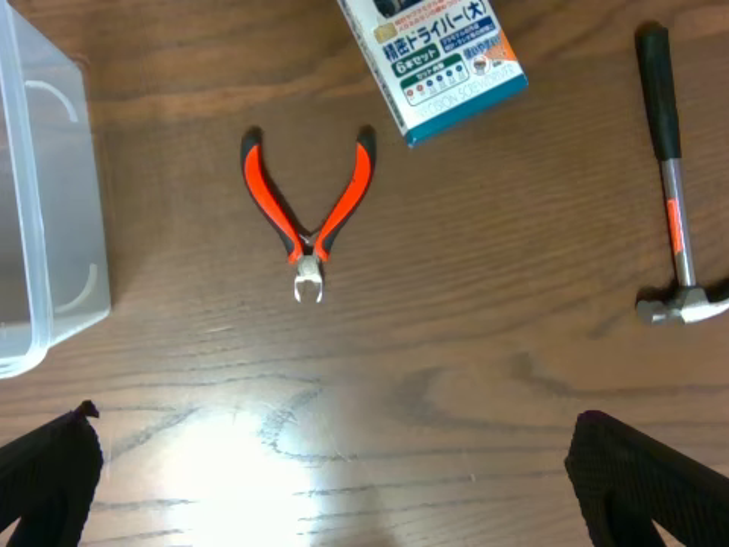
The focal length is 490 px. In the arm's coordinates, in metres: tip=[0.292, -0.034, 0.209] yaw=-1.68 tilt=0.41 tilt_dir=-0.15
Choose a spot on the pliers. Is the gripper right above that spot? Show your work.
Pliers: at (309, 245)
Where the gripper would land: (325, 320)
Error right in the picture: about -0.011 m
Error up in the picture: about 0.047 m
Picture right, in the arm's axes = (cos(yaw), sin(yaw)) = (cos(-1.68), sin(-1.68)) = (-0.109, -0.994)
Picture up, in the arm's axes = (-sin(yaw), cos(yaw)) = (0.994, -0.109)
Move = error right * picture right + error up * picture up = -0.011 * (-0.109, -0.994) + 0.047 * (0.994, -0.109) = (0.048, 0.006) m
Goal = tip + move = (0.292, -0.034) + (0.048, 0.006) = (0.340, -0.028) m
Length of the move = sqrt(0.048^2 + 0.006^2) = 0.048 m
Lined up (within 0.02 m)? 0.048 >= 0.02, so no
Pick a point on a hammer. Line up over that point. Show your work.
Hammer: at (690, 306)
Where the gripper would land: (325, 320)
Error right in the picture: about 0.223 m
Error up in the picture: about 0.011 m
Picture right, in the arm's axes = (cos(yaw), sin(yaw)) = (cos(-1.68), sin(-1.68)) = (-0.109, -0.994)
Picture up, in the arm's axes = (-sin(yaw), cos(yaw)) = (0.994, -0.109)
Move = error right * picture right + error up * picture up = 0.223 * (-0.109, -0.994) + 0.011 * (0.994, -0.109) = (-0.013, -0.223) m
Goal = tip + move = (0.292, -0.034) + (-0.013, -0.223) = (0.279, -0.257) m
Length of the move = sqrt((-0.013)^2 + (-0.223)^2) = 0.223 m
Lined up to begin with (within 0.02 m)? 0.223 >= 0.02, so no
